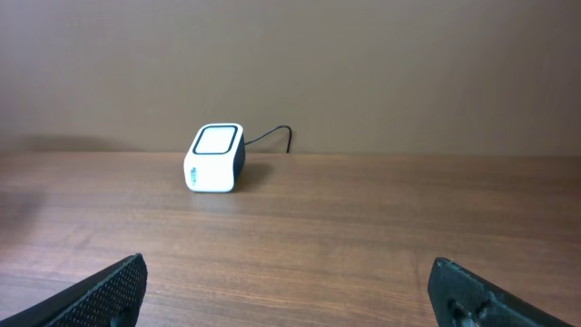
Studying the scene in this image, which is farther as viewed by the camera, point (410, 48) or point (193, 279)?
point (410, 48)

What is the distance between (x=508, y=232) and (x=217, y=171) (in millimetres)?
421

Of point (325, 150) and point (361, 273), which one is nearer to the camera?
point (361, 273)

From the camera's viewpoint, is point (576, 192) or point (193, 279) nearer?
point (193, 279)

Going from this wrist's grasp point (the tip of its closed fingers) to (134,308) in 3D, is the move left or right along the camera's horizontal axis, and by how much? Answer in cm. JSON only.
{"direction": "left", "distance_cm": 4.6}

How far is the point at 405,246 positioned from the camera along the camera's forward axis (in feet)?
1.181

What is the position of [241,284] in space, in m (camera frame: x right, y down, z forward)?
(-0.051, 0.135, 0.325)

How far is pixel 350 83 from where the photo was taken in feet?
1.825

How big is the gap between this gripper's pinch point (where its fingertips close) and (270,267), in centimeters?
26.7

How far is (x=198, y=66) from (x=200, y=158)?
0.715 ft

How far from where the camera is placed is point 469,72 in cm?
51.1

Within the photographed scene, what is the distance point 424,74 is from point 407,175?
0.184 metres

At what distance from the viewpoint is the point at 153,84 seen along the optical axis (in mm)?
634

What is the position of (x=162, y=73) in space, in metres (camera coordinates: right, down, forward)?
(-0.265, -0.189, 0.619)

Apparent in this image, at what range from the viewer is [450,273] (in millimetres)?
83

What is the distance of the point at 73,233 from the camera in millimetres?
431

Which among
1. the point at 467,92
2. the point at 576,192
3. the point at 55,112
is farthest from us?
the point at 55,112

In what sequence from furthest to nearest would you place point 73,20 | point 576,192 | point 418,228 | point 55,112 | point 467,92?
point 55,112
point 73,20
point 467,92
point 576,192
point 418,228

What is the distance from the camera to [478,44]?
49.0cm

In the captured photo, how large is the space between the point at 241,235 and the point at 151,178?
0.278 m

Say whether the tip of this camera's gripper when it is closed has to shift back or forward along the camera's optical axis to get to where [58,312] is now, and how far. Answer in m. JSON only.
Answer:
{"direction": "back", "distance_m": 0.035}

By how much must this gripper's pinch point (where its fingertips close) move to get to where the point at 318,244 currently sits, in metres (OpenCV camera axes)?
(0.039, 0.070, 0.279)

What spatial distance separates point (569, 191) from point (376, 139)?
1.002ft

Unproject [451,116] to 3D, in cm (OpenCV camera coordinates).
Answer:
(30.8, -8.6, 55.0)

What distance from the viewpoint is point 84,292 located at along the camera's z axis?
0.068 m

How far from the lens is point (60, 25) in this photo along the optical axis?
614 millimetres

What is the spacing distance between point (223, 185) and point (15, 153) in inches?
26.43
